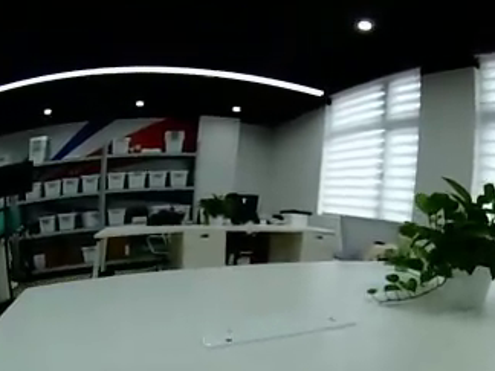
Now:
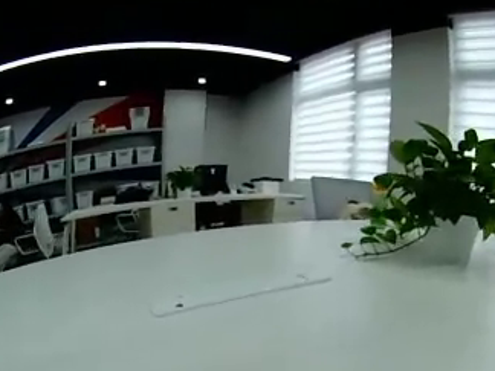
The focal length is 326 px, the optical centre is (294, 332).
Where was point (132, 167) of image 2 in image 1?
[165, 189]
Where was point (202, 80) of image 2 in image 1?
[236, 108]
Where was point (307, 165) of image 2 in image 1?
[336, 200]
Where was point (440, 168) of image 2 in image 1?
[460, 221]
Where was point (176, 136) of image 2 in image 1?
[209, 163]
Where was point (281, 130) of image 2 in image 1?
[312, 163]
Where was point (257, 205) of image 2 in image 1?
[286, 237]
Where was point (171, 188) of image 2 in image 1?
[204, 215]
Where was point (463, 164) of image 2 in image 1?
[480, 218]
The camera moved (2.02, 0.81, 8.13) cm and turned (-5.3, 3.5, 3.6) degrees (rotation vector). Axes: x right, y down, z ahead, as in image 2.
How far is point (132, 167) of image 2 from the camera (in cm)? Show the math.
Same point in image 1: (165, 189)
Lens distortion: too large to triangulate
Depth: about 394.3 cm
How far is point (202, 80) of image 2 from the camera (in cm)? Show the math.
Same point in image 1: (236, 108)
Lens distortion: too large to triangulate
Depth: about 396.0 cm
